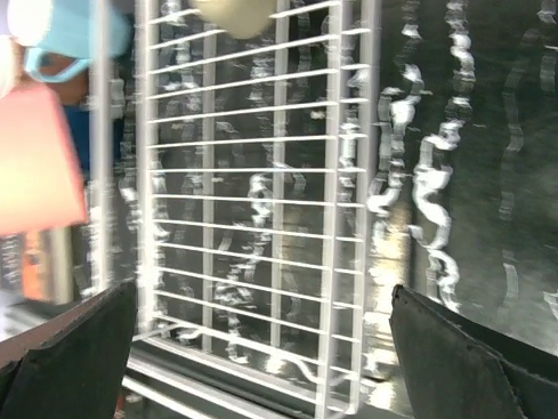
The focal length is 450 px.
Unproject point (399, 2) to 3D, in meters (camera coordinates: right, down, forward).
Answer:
(0.098, -0.167, 0.373)

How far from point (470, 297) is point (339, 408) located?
13.2 centimetres

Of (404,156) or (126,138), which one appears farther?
(126,138)

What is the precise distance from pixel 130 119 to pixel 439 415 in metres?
0.549

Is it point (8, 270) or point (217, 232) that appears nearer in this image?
point (217, 232)

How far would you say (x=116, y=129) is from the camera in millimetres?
592

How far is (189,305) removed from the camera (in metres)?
0.517

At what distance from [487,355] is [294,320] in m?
0.357

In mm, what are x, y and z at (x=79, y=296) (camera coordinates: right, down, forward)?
(-301, 131, 655)

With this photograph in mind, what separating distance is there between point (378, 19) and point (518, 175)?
0.171m

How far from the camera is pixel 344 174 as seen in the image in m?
0.402

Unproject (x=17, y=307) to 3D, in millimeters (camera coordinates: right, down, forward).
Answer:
(-476, 178, 785)

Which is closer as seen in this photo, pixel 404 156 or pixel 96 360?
pixel 96 360

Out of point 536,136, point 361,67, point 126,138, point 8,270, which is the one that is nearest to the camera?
point 536,136

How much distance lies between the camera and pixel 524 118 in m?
0.321

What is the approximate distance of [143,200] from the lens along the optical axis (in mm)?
564

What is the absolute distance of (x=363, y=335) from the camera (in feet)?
1.284

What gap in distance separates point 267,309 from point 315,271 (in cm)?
7.2

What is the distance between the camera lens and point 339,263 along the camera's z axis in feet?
1.326

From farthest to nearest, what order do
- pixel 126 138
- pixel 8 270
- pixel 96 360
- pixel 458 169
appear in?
pixel 8 270 → pixel 126 138 → pixel 458 169 → pixel 96 360

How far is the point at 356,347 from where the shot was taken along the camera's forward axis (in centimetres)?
39.3

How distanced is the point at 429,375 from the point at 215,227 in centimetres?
39.7

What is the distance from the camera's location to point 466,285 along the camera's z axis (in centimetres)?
34.3
